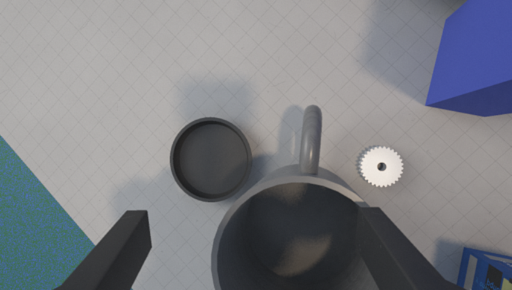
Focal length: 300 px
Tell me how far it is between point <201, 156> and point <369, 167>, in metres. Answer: 0.118 m
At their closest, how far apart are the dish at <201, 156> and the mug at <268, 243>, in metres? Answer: 0.006 m
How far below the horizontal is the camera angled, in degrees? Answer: 81°
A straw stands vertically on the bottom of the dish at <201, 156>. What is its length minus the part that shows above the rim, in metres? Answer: 0.007 m
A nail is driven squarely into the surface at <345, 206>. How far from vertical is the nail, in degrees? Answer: 0°
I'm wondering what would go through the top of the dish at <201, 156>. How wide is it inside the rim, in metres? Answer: 0.056 m
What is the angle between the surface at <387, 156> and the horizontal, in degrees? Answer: 0°
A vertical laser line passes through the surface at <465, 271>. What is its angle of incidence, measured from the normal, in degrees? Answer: 90°
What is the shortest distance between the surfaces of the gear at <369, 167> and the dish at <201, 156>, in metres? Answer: 0.073 m
